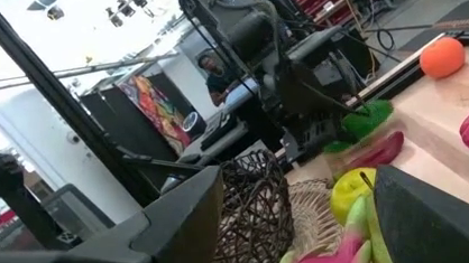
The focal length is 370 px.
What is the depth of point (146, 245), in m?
0.064
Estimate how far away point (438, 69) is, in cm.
66.5
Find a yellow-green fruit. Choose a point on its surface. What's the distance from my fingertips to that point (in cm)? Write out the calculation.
Where the fingertips would meet: at (302, 185), depth ≈ 10.9 cm
Yellow-green fruit: at (352, 188), depth ≈ 41.8 cm
Ahead = object depth - fingertip depth = 41.8 - 10.9 = 30.9 cm
Right of the fingertips ≈ 8.7 cm
Down from the fingertips ≈ 5.6 cm
Straight-line distance = √(ahead² + right² + down²) = √(30.9² + 8.7² + 5.6²) = 32.6 cm
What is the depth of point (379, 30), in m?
5.438
